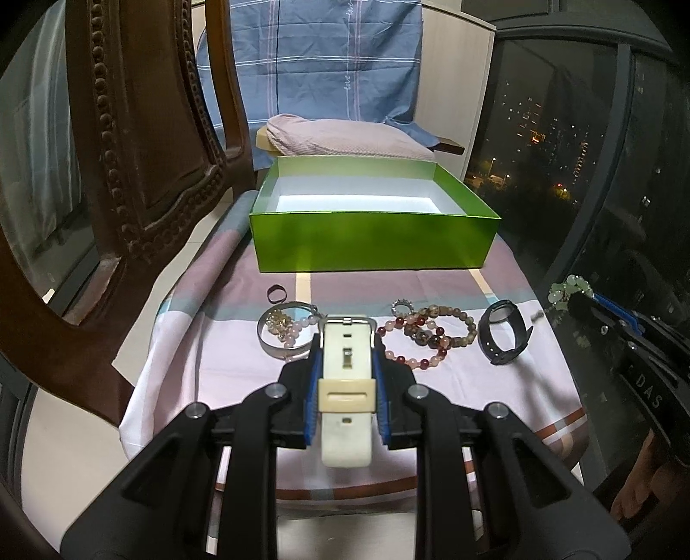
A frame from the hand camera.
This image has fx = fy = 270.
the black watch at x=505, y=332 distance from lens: 23.0 cm.
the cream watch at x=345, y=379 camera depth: 9.6 cm.
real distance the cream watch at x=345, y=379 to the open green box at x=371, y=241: 18.8 cm.
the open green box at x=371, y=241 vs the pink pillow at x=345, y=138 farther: The pink pillow.
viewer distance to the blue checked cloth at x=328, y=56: 78.6 cm.
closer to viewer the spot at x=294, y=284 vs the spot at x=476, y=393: The spot at x=476, y=393.
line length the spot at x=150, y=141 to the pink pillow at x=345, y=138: 39.7 cm.
